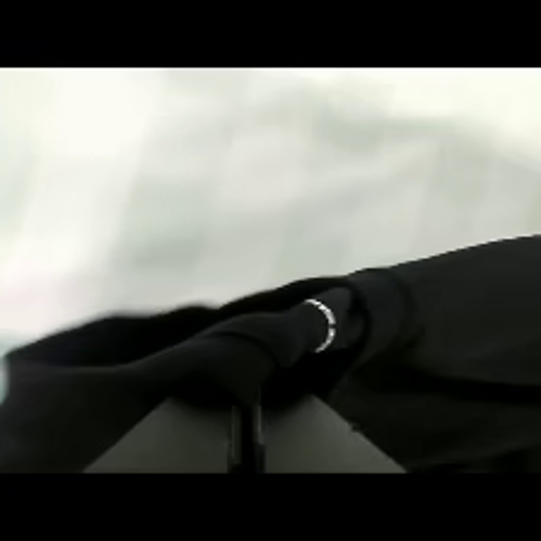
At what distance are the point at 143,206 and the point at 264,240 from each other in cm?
6.2

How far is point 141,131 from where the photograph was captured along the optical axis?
0.252 m

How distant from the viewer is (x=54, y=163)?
23.8 cm

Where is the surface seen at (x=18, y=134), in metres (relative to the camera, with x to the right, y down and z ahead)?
(-0.093, -0.058, 0.231)

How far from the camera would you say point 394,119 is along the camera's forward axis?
30.9cm

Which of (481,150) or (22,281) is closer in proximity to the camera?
(22,281)

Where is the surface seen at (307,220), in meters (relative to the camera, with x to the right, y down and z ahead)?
(0.028, -0.030, 0.294)

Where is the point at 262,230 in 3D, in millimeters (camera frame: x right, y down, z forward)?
(5, -24, 283)

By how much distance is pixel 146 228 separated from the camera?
0.258 meters

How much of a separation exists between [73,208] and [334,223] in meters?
0.131

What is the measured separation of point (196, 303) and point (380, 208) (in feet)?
0.375

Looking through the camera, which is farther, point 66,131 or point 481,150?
point 481,150

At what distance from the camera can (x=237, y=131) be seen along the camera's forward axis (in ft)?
0.888

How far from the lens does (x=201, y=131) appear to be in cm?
26.3

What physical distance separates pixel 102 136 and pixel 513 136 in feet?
0.803

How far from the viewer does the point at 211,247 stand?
27.3cm

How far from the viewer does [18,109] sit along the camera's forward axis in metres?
0.230

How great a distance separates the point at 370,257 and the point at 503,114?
0.405ft

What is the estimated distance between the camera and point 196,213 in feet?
0.877

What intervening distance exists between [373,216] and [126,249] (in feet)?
0.439
